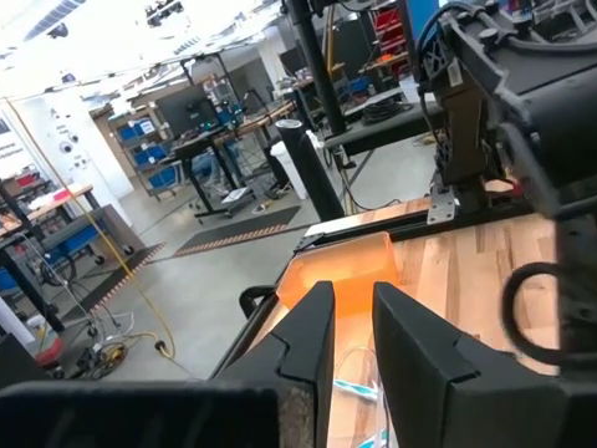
**Question:** How far off is the surface at (56, 64) from the surface at (280, 123)? Give it in metres.
**Answer:** 4.23 metres

**Question:** depth of the surface at (46, 274)
Give it in metres.
**Answer:** 3.43 metres

**Question:** how far the surface at (46, 274) from the surface at (152, 79)
Give it in metres.
**Answer:** 3.24 metres

**Question:** The surface at (112, 135) is how far from the camera? Give it in metres.
**Answer:** 5.67 metres

**Question:** camera to the surface at (56, 64) distance pls
Give it in metres.
**Answer:** 4.96 metres

**Question:** What distance separates the surface at (137, 45) from the camera? Give it in metres.
**Answer:** 5.34 metres

